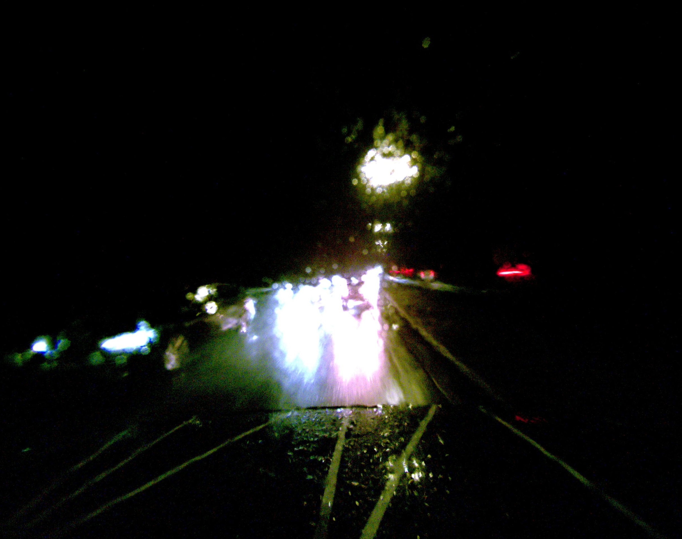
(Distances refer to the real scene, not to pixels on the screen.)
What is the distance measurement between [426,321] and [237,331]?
5.47m

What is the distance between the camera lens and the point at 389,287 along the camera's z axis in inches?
868

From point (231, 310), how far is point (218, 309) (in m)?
0.36

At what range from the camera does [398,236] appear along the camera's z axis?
2224 cm

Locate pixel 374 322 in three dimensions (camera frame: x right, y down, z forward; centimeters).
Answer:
(112, 175, 834)

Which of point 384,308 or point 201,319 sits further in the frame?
point 384,308

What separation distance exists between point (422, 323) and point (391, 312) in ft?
9.98

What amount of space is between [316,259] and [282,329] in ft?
182

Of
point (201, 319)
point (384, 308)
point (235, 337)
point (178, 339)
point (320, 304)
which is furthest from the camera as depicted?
point (320, 304)

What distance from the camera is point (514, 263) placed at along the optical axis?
2688cm

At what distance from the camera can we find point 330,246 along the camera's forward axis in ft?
234

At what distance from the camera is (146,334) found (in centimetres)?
419

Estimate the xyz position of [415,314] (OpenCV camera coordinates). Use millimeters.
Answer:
(2651, 1582, 8897)

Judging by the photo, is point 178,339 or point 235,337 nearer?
point 178,339

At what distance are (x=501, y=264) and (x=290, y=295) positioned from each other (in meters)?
23.7

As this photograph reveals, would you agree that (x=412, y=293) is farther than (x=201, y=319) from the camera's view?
Yes

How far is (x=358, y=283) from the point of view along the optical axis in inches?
513

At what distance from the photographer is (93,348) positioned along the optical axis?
12.2 ft

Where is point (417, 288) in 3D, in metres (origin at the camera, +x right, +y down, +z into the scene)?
(4.85, 1.22, 15.91)

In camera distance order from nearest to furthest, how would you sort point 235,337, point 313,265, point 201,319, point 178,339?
1. point 178,339
2. point 201,319
3. point 235,337
4. point 313,265

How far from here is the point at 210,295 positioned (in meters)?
6.12

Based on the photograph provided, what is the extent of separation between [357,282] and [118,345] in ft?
33.2

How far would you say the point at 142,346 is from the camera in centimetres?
406
